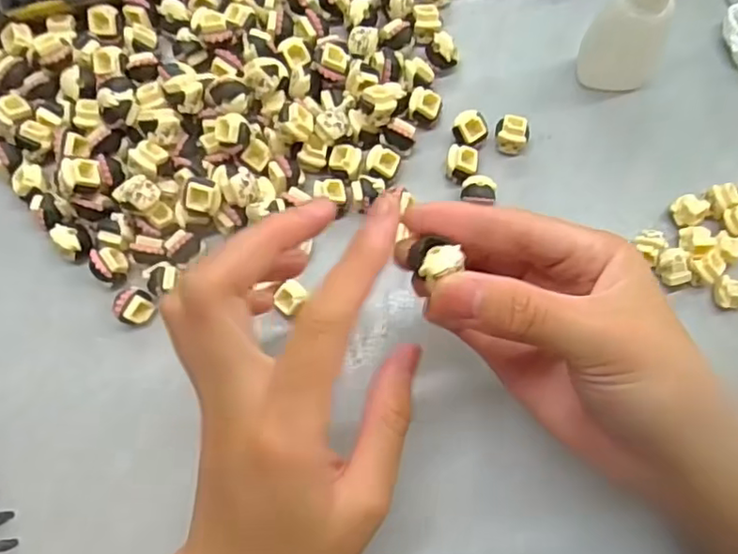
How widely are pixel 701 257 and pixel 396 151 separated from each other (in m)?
0.151

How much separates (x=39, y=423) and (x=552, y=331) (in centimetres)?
22.7

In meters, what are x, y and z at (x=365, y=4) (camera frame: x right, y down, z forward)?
(0.001, -0.130, 0.314)

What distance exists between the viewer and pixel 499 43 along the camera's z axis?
1.048 ft

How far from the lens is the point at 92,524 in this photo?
26.2 cm

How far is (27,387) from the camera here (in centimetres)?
28.1

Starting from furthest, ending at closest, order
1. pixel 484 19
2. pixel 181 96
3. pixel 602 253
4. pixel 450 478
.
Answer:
pixel 484 19, pixel 181 96, pixel 450 478, pixel 602 253

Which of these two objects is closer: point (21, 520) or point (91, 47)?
point (21, 520)

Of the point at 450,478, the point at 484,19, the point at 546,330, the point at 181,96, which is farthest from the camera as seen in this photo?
the point at 484,19

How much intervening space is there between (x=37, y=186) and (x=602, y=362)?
25.6cm

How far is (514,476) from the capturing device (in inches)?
9.85

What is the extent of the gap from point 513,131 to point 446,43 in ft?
0.179

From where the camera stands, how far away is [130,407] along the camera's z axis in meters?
0.275

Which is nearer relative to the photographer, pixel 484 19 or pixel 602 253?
pixel 602 253

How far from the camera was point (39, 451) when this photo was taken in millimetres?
273

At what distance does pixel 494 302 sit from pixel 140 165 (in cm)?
17.4

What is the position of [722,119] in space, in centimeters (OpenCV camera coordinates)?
(18.2, -7.9, 30.2)

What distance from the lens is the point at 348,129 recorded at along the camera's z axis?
0.294 m

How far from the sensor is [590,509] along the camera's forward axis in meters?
0.238

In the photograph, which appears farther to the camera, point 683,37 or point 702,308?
point 683,37

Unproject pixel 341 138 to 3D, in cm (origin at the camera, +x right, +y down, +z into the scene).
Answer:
(-1.0, -6.3, 29.5)

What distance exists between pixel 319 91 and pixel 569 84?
12.6cm

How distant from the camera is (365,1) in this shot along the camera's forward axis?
1.031ft
